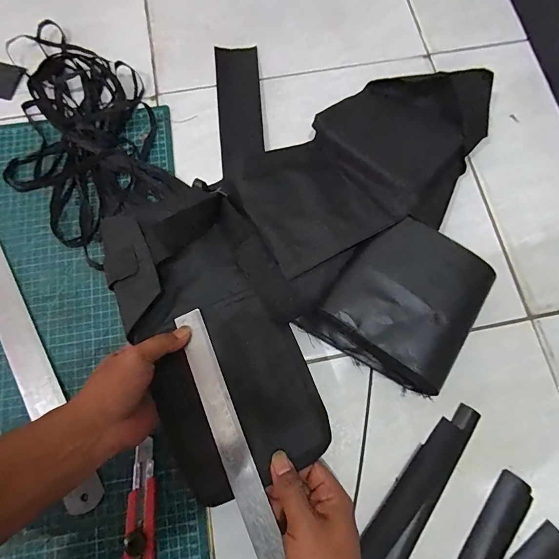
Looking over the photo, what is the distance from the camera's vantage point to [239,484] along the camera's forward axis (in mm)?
339

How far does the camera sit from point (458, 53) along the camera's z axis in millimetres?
549

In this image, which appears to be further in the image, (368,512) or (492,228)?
(492,228)

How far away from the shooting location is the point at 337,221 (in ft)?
1.408

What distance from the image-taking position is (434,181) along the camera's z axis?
43.6 centimetres

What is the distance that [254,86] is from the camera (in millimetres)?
526

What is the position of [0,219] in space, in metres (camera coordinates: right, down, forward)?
(-0.350, -0.076, 0.462)

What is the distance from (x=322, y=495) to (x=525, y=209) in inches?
16.54

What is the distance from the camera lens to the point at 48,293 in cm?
43.5

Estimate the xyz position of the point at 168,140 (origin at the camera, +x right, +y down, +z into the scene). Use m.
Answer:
(-0.150, -0.188, 0.496)

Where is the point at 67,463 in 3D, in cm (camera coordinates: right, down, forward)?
(-16.4, 14.2, 28.4)

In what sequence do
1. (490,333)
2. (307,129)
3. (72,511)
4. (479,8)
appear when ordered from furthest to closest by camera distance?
(479,8) → (307,129) → (490,333) → (72,511)

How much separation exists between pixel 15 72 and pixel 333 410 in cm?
62.9

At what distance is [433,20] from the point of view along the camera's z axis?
567 mm

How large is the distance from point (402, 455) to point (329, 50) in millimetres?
569

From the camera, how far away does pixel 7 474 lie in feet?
0.858

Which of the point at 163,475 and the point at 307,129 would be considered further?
the point at 307,129

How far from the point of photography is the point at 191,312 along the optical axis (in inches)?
15.41

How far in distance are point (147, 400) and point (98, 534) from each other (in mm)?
159

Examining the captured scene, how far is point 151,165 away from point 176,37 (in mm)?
226

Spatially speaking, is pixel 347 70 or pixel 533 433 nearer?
pixel 533 433

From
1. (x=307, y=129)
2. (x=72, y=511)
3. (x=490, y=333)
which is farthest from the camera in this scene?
(x=307, y=129)

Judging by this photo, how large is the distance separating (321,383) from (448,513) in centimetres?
17.8
